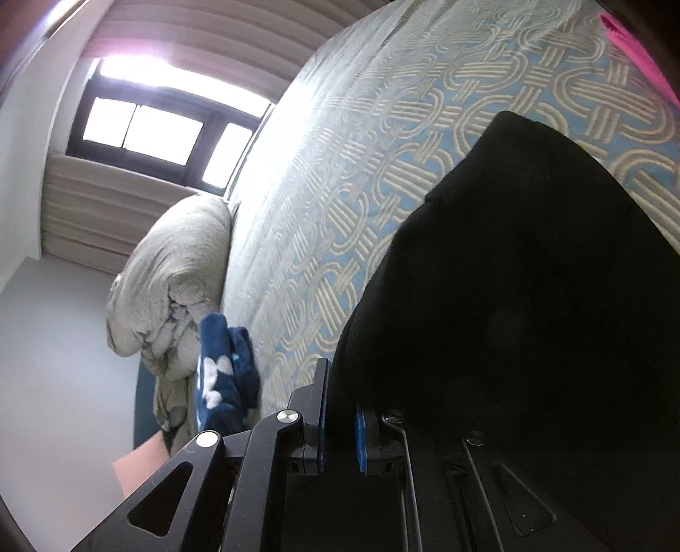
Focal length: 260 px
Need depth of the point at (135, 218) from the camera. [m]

1.64 meters from the camera.

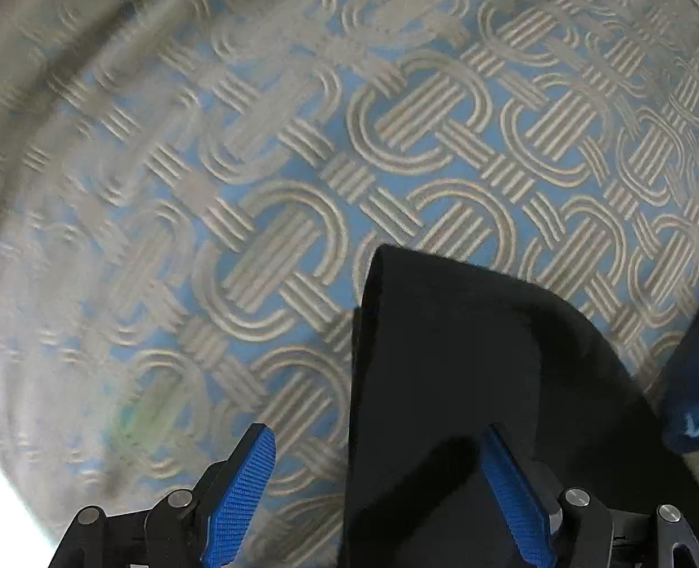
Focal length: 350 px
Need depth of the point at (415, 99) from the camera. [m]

0.18 meters from the camera.

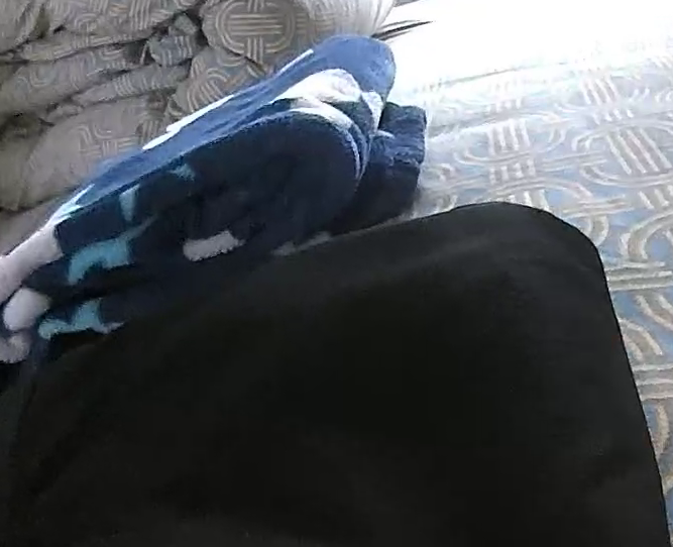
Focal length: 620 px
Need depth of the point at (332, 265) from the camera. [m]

0.19 meters from the camera.

